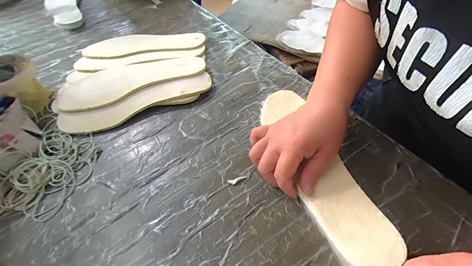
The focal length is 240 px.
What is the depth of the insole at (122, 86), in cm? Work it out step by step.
Edge pixels: (57, 107), (202, 58)
Real size ~ 27.9 cm
Size in the image = sqrt((202 - 57)**2 + (107 - 58)**2) = 153 px
Distance from the camera = focal length * real size / size in the image = 240 * 27.9 / 153 = 43.8 cm
